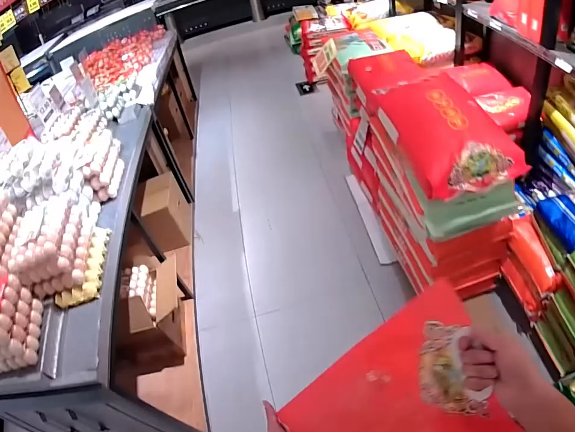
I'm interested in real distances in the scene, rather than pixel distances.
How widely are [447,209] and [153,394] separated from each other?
1415 mm

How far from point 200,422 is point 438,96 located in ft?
5.256

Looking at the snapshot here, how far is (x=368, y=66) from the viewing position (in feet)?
5.644

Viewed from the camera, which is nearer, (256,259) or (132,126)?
(132,126)

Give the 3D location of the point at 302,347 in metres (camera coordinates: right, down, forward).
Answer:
(0.053, 0.594, 1.604)

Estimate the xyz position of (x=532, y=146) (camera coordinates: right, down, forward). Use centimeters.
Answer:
(127.9, -38.1, 162.2)

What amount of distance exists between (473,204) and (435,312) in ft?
2.594

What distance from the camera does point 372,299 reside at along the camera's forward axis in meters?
1.662

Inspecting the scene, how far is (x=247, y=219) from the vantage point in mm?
2198

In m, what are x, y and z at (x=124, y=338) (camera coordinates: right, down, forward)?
(-0.688, 0.485, 1.355)

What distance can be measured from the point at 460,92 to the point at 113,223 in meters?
1.351

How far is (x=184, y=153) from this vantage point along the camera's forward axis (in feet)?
9.051

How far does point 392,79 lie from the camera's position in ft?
5.127

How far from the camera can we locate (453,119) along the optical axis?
3.591ft

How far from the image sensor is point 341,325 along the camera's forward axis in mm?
1624

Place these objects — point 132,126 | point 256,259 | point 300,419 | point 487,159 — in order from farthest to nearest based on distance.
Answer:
point 256,259 → point 132,126 → point 487,159 → point 300,419

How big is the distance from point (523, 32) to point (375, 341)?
5.426 ft

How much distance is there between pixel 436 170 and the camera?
1.056m

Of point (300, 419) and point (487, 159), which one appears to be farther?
point (487, 159)

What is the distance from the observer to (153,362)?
1497 millimetres

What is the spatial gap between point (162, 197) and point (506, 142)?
1.689 m

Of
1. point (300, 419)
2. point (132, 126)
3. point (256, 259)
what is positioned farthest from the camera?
point (256, 259)
